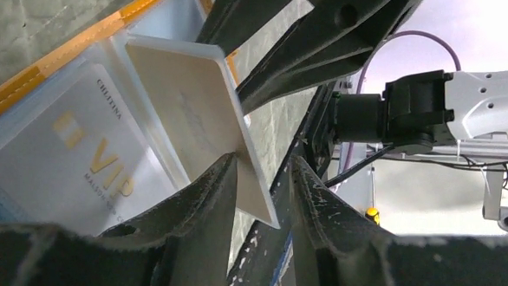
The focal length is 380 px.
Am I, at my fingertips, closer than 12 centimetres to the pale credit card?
Yes.

